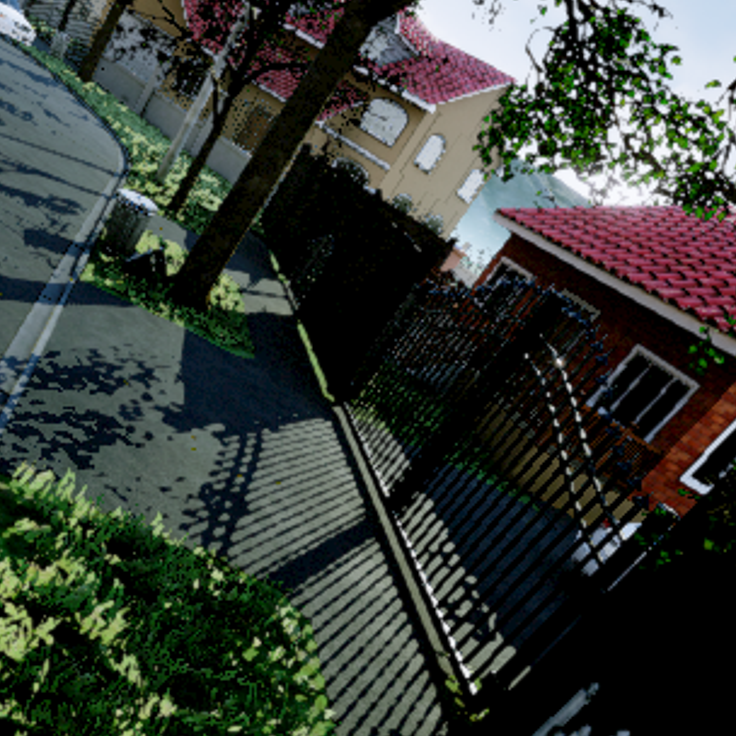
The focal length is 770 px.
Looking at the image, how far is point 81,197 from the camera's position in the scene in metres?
14.2

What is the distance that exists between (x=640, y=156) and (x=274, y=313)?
21.1 ft

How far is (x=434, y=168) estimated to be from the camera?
4114 centimetres

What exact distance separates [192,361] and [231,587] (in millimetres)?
4475

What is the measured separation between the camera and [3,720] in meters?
3.49

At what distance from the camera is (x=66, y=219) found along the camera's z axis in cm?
1231

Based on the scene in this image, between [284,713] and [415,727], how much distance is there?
1332 mm

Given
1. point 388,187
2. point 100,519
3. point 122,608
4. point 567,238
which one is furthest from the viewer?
point 388,187

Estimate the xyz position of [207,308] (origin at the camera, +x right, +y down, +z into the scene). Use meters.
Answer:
(-2.57, -0.91, 12.10)

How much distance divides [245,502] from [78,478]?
1.79 metres

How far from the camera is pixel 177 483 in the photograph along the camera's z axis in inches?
263

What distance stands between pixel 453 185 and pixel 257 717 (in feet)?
135

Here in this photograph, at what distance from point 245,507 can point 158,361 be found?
2756 millimetres

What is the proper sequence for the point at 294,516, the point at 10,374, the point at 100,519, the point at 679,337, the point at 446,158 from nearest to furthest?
the point at 100,519 → the point at 10,374 → the point at 294,516 → the point at 679,337 → the point at 446,158

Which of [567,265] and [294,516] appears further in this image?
[567,265]

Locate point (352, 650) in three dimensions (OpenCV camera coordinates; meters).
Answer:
(-0.14, 2.24, 6.03)

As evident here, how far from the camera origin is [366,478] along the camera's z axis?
385 inches

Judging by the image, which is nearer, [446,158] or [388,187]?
[388,187]

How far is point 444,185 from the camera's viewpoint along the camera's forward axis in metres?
43.0

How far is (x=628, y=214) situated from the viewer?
22.5 m

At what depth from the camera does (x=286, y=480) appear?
817cm

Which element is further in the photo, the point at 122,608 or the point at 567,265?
the point at 567,265

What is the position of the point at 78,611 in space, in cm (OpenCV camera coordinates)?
(-181, 153, 451)
